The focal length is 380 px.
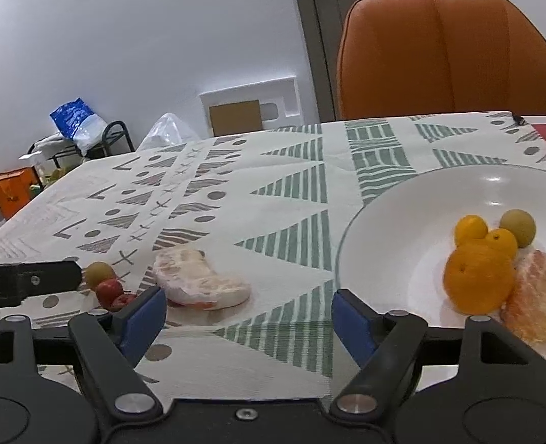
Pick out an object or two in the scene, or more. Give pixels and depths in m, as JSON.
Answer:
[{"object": "green fruit", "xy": [517, 226], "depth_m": 0.210}]

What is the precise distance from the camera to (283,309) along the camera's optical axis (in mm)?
232

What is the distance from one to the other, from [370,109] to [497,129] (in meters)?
0.27

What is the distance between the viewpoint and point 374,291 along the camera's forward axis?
20.1 centimetres

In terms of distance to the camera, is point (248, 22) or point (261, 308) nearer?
point (261, 308)

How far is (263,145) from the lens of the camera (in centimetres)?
46.2

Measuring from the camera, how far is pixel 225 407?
0.06 m

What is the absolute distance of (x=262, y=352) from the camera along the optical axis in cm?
20.7

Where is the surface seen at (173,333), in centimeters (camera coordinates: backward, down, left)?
(-23.2, 7.2, 6.3)

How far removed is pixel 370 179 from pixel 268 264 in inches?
5.20

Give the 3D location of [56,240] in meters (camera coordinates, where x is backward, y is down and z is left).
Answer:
(-0.362, 0.022, 0.233)

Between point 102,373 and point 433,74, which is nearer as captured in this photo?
point 102,373

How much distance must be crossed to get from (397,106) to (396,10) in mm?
195

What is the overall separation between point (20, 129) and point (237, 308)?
2.41 meters

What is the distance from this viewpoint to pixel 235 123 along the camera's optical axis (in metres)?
1.70

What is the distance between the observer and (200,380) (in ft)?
0.65

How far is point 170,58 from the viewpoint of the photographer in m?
1.62

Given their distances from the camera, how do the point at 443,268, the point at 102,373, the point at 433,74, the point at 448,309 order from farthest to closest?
the point at 433,74, the point at 443,268, the point at 448,309, the point at 102,373
